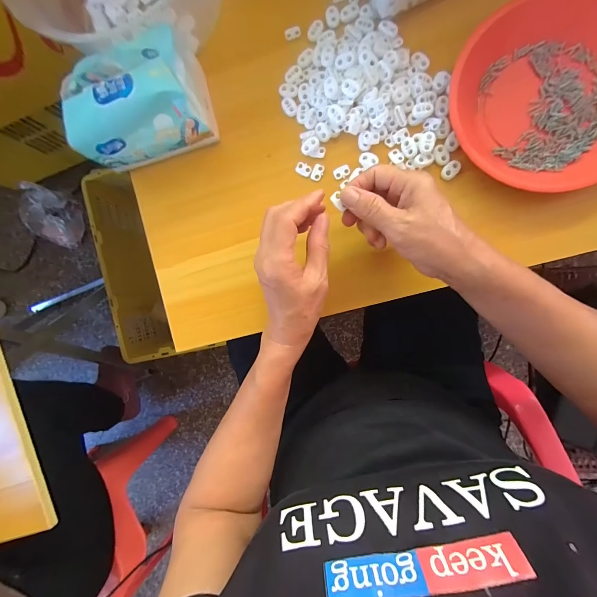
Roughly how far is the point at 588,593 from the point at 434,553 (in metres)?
0.07

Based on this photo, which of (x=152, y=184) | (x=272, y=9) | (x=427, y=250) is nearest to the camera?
(x=427, y=250)

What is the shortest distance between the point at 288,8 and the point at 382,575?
65.3 cm

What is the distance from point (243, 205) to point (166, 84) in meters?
0.14

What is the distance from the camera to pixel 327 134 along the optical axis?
1.074 feet

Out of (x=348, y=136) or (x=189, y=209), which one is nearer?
(x=348, y=136)

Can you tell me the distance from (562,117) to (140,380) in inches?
42.68

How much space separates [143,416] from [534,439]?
3.356 ft

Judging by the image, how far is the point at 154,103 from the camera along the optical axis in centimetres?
28.5

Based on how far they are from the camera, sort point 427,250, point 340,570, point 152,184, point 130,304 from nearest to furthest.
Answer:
point 340,570 → point 427,250 → point 152,184 → point 130,304

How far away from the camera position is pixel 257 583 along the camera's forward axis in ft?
0.54

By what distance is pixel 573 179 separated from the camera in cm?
28.4

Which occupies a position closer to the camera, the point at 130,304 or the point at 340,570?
the point at 340,570

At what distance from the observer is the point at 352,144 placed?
329mm

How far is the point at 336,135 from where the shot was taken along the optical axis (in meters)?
0.33

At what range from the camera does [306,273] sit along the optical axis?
25.9 centimetres

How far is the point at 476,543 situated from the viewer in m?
0.16

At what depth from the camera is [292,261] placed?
249 mm

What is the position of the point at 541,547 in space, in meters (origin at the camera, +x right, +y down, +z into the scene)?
(0.132, 0.135, 0.154)

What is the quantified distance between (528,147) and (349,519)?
1.288ft

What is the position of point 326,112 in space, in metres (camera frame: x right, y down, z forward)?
(0.032, -0.214, 0.325)

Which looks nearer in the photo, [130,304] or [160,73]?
[160,73]

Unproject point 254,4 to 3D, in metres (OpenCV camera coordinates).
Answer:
(-0.062, -0.419, 0.403)
